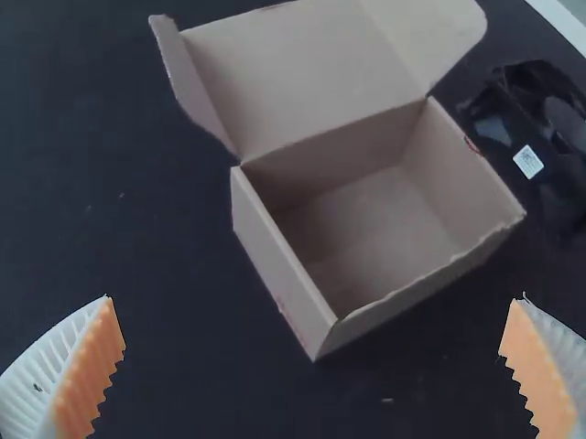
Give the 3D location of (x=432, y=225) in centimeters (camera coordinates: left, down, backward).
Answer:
(-10.3, -0.3, -43.8)

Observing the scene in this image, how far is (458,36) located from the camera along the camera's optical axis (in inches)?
14.17

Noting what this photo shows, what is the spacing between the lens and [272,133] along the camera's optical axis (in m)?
0.34

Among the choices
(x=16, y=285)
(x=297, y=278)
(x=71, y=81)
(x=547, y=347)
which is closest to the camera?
(x=547, y=347)

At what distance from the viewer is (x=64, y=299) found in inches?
13.98

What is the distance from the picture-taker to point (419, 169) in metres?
0.45

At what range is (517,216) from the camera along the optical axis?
0.35 meters

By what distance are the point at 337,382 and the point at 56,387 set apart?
0.29 meters

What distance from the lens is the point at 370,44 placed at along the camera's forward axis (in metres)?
0.39

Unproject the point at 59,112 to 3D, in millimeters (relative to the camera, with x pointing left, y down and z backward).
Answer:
(266, -121, -449)

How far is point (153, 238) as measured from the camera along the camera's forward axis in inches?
15.53

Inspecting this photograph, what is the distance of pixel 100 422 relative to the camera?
31.3 centimetres

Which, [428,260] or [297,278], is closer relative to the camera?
[297,278]

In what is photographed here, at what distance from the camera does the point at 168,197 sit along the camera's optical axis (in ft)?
1.36

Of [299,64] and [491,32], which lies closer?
[299,64]

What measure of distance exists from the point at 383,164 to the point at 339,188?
0.157 feet

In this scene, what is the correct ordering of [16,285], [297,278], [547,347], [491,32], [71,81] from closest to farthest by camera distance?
[547,347] < [297,278] < [16,285] < [71,81] < [491,32]

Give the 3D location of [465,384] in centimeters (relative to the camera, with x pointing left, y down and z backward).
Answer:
(-11.9, 12.4, -36.8)

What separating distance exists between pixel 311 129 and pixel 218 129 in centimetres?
7.3

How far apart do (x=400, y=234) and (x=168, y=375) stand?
0.735 ft

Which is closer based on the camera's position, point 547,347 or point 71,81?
point 547,347

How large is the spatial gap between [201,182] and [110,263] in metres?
0.11

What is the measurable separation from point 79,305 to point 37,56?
0.34 meters
